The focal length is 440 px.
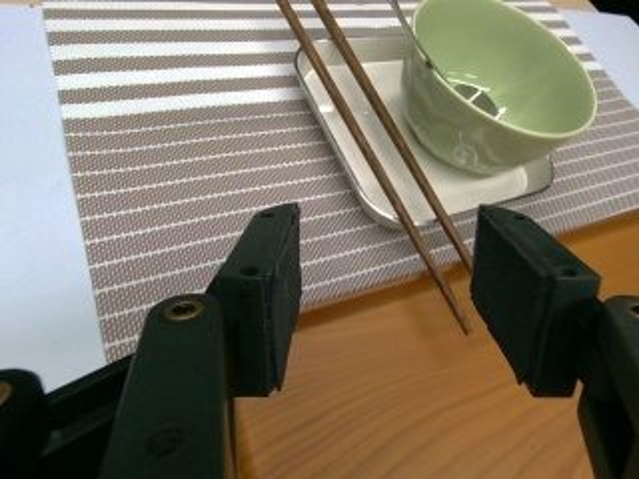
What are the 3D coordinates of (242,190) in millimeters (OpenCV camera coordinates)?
(-41, -26, 239)

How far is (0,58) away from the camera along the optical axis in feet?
0.795

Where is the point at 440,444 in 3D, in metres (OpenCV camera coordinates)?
(0.054, 0.091, 0.189)

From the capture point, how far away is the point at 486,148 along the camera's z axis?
0.753ft

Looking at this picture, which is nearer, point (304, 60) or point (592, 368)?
point (592, 368)

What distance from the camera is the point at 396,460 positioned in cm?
18.2

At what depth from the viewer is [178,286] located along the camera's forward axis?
0.672ft

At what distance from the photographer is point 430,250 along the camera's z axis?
0.809ft

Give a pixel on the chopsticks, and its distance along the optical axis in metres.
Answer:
(402, 146), 0.250 metres

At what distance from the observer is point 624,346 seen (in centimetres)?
6.0

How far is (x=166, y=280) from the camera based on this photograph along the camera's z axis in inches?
8.06

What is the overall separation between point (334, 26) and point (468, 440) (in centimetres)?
26.0

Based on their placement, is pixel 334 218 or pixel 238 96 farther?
pixel 238 96

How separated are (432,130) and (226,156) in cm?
11.8

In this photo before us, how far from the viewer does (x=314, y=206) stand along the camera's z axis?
244 mm

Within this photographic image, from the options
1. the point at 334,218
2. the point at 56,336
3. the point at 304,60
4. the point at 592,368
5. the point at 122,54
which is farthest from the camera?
the point at 304,60

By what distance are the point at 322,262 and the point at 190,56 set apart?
158mm

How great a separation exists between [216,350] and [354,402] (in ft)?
0.457
